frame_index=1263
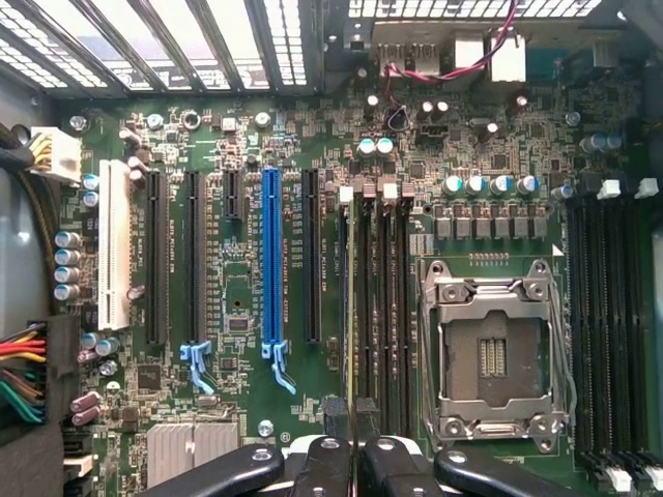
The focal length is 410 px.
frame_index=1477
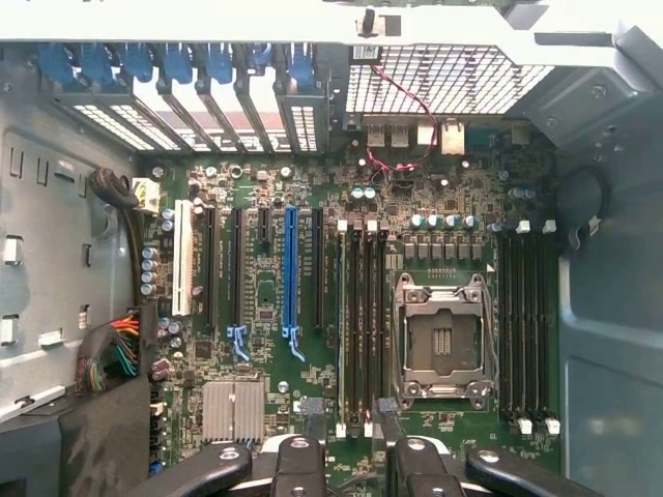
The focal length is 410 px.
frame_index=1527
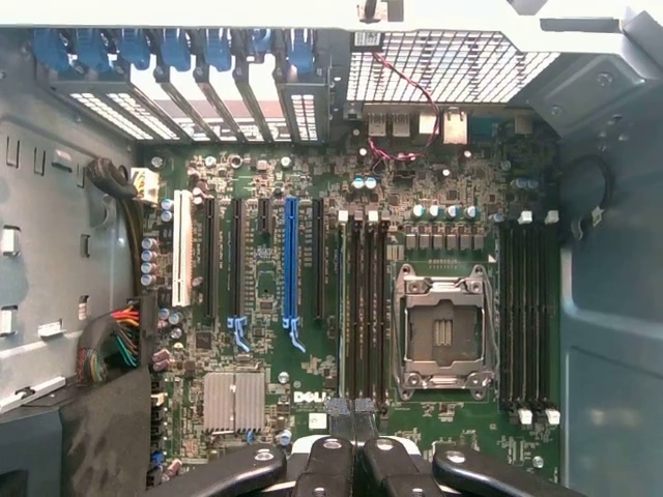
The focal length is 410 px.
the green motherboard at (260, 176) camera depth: 31.7 cm.
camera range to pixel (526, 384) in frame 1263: 21.6 cm.
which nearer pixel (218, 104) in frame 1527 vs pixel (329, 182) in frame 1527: Pixel (218, 104) in frame 1527.
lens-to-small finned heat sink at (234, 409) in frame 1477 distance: 30.3 cm.
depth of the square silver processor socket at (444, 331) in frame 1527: 31.1 cm.
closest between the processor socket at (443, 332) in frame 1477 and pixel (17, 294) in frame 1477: Pixel (17, 294) in frame 1477.
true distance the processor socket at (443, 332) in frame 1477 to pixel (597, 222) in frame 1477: 13.1 cm.
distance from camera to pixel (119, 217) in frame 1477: 29.8 cm.
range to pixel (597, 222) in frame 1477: 27.2 cm.
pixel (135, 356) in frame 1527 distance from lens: 28.7 cm.
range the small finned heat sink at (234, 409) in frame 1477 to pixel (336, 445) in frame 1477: 8.2 cm.
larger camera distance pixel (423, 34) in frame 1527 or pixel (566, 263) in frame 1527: Pixel (566, 263) in frame 1527.
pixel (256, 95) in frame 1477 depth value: 21.7 cm.
